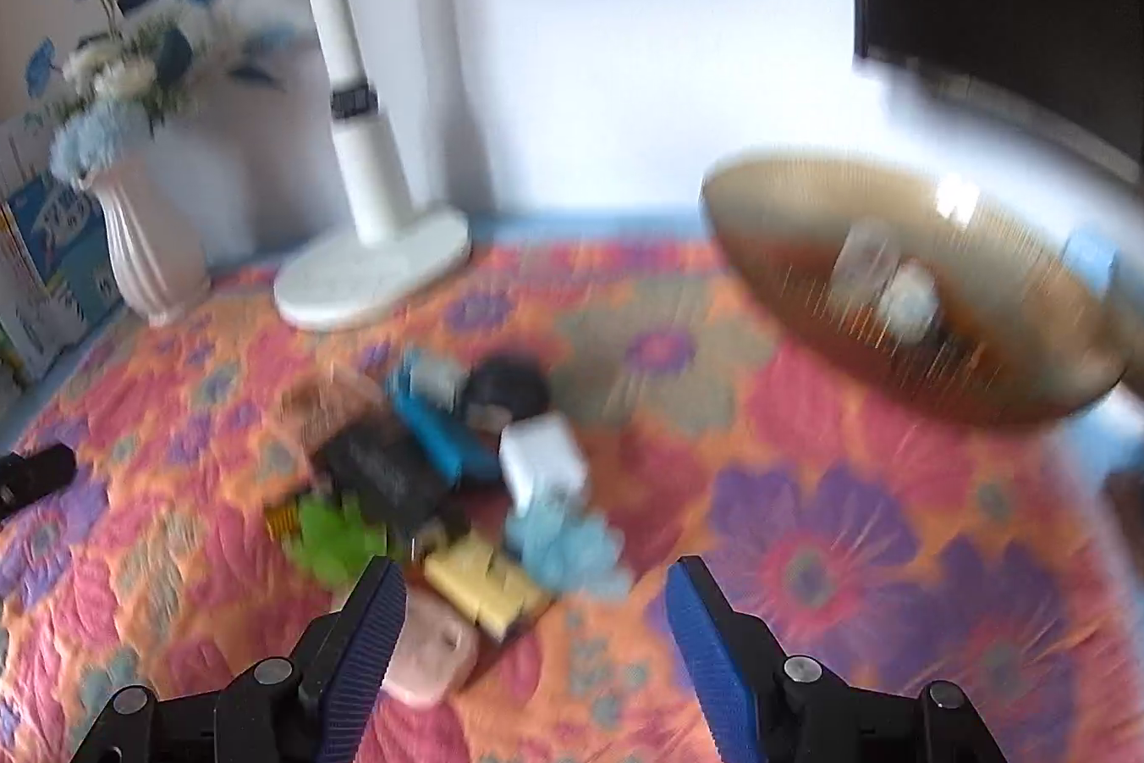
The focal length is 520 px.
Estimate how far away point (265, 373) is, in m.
0.296
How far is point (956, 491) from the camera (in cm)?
17.0
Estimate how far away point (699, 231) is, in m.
0.344
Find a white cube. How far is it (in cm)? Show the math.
Position in the image: (541, 457)
Opposite edges: (503, 478), (583, 457)
Apparent span = √((583 − 503)² + (478 − 457)²) = 83 px
True span ≈ 2.9 cm
Distance = focal length × true span ÷ apparent span = 520 × 2.9 ÷ 83 = 18.2 cm
